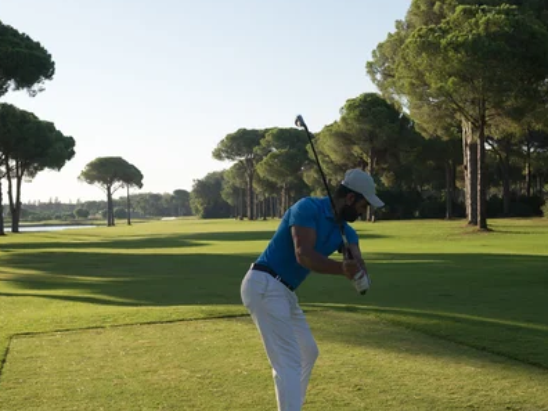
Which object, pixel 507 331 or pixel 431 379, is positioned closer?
pixel 431 379

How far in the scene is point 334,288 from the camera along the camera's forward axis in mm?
17271

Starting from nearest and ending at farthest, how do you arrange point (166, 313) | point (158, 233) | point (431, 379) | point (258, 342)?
point (431, 379), point (258, 342), point (166, 313), point (158, 233)

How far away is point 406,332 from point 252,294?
213 inches

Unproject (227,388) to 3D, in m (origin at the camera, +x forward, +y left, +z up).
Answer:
(7.24, 0.47, -1.87)

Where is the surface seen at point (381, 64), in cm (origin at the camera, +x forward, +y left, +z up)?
(5858, -890, 1170)

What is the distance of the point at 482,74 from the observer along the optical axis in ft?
130

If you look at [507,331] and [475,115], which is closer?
[507,331]

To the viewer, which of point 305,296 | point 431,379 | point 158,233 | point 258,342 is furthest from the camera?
point 158,233

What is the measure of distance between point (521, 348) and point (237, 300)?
725 cm

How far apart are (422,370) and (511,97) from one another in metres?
35.6

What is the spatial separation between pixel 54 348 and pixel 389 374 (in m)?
4.82

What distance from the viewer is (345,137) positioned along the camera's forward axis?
7714 cm

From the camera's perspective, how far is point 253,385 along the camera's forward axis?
24.2 ft

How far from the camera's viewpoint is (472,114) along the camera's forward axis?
43160 mm

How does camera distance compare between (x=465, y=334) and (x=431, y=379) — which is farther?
(x=465, y=334)

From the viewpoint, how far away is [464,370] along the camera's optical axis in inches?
304

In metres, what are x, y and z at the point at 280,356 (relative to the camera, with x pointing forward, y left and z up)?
(5.38, -0.05, -1.15)

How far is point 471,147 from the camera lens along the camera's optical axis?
47.2 metres

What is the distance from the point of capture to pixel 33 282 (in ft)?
70.9

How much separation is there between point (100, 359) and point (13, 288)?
12107 millimetres

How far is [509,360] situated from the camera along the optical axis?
819 cm

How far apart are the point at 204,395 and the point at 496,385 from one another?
9.54 feet
